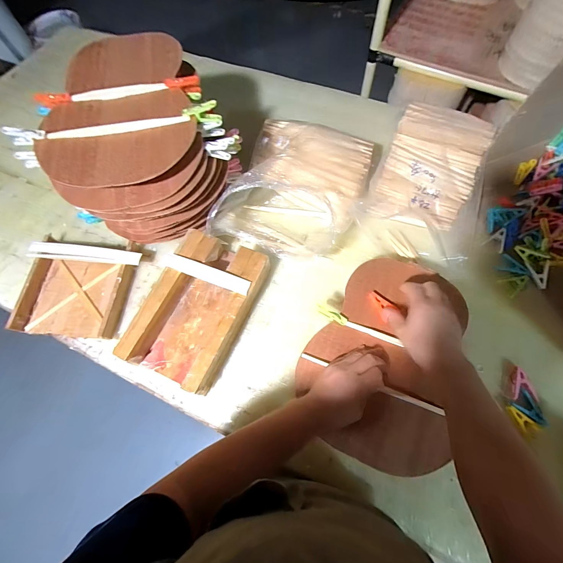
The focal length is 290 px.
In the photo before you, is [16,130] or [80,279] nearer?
[16,130]

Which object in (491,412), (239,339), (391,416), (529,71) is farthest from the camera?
(529,71)

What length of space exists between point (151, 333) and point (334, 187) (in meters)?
0.455

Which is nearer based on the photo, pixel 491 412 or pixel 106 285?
pixel 491 412

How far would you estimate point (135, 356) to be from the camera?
1.685 feet

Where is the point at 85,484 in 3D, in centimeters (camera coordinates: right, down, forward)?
(-106.5, 110.7, 160.2)

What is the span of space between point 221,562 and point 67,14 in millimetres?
2511

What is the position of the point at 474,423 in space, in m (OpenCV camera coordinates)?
(0.207, 0.152, 0.316)

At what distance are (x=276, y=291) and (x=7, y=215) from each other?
0.658 metres

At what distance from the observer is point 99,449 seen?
1.701m

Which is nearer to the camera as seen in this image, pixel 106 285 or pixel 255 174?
pixel 255 174

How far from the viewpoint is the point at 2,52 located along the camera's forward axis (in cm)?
133.5

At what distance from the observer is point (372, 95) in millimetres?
918

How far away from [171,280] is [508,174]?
0.744 metres

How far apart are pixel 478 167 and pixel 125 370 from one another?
30.47 inches

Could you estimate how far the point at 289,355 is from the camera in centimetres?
60.3

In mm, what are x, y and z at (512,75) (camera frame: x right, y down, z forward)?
(568, -507, 724)

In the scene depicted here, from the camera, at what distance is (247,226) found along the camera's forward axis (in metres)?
0.624

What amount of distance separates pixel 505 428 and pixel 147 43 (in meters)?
0.755

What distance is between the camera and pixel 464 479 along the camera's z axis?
31.8cm

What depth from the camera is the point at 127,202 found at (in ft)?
1.536

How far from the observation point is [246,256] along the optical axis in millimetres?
557

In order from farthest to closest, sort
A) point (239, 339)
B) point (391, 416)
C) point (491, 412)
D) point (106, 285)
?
1. point (106, 285)
2. point (239, 339)
3. point (391, 416)
4. point (491, 412)
